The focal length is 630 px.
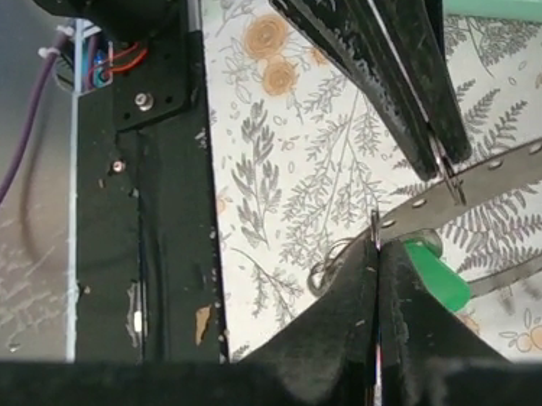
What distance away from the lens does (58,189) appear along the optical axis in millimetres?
541

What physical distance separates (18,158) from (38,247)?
0.088 metres

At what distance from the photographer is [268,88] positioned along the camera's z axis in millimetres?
468

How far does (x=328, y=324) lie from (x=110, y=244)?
421 millimetres

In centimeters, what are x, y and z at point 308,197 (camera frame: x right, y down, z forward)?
(2.7, -0.4, 42.5)

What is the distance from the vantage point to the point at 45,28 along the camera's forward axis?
2.015ft

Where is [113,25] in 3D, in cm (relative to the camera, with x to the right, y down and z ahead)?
(-12.0, -13.9, 50.9)

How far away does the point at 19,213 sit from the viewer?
0.557m

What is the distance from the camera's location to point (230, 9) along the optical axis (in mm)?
509

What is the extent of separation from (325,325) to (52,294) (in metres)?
0.454

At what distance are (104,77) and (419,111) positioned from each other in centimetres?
45.6

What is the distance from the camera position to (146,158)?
505 mm

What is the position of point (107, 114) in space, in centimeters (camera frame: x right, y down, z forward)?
(-12.9, -7.2, 53.7)

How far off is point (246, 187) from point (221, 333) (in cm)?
10.1

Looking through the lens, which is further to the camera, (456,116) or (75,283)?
(75,283)

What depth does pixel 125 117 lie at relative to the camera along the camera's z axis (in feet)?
1.713

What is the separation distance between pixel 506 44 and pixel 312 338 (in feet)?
1.151

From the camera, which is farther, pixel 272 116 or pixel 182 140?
pixel 182 140

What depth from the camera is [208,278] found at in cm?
44.6

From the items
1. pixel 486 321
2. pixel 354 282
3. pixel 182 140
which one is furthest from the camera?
pixel 182 140

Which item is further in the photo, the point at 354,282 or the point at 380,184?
the point at 380,184

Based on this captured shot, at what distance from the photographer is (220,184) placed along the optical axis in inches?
18.29

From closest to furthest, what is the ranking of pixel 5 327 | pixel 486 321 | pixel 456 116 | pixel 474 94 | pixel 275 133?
pixel 456 116, pixel 486 321, pixel 474 94, pixel 275 133, pixel 5 327
